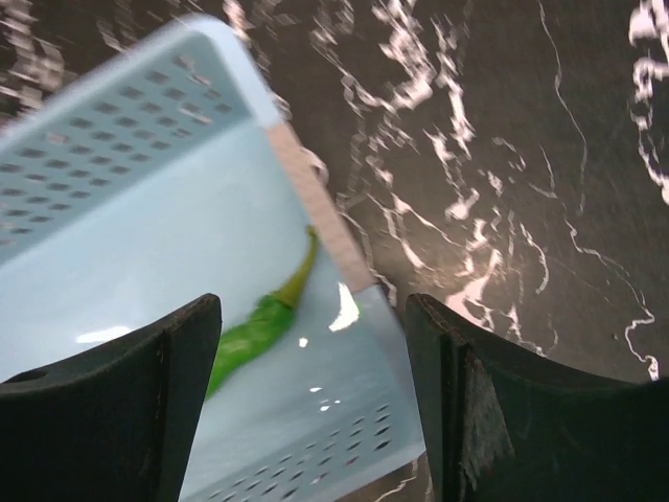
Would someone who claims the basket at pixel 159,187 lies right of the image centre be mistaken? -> Yes.
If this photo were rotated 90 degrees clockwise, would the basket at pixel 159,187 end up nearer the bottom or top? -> Top.
